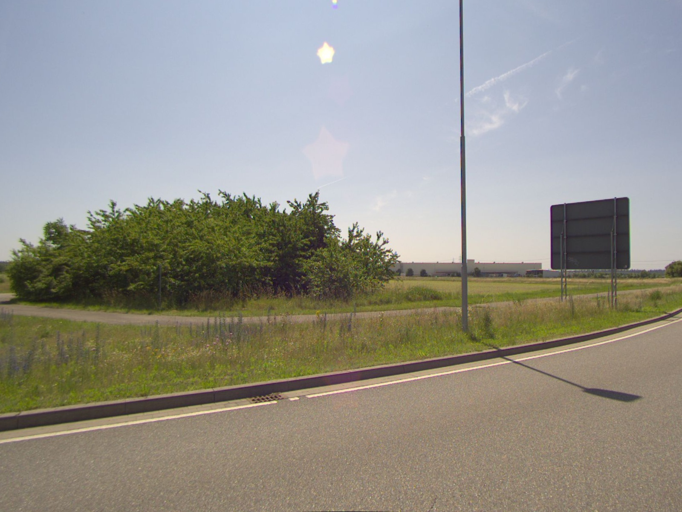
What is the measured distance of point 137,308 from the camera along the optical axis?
22.1 meters

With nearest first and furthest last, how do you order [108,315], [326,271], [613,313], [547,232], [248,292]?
[613,313] < [108,315] < [547,232] < [326,271] < [248,292]

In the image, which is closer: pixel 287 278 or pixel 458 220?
pixel 458 220

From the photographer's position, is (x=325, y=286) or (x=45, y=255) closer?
(x=325, y=286)

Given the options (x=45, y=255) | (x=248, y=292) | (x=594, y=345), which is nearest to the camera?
(x=594, y=345)

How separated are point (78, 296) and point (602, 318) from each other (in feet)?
97.8

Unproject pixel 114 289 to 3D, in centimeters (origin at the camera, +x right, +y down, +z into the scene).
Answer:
(-1514, 217, 2840)

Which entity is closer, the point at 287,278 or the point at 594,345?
the point at 594,345

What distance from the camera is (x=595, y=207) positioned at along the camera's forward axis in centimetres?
1883

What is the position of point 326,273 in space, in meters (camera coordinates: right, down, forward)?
(-0.79, 0.94, 23.12)

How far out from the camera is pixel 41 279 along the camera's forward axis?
29.3 m

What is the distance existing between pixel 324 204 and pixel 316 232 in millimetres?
1985

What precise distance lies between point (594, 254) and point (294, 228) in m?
16.2

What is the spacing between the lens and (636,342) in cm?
904

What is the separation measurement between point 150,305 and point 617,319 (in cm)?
2139

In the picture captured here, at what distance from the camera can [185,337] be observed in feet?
36.1

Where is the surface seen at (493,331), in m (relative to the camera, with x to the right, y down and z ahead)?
(3.71, 1.76, 10.14)

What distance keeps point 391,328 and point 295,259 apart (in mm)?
15576

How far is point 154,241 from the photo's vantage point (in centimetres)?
2597

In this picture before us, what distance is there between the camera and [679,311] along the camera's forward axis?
1629cm

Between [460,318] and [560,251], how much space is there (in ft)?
41.5

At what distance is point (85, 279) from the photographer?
28850mm

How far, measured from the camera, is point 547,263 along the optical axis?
20063 millimetres
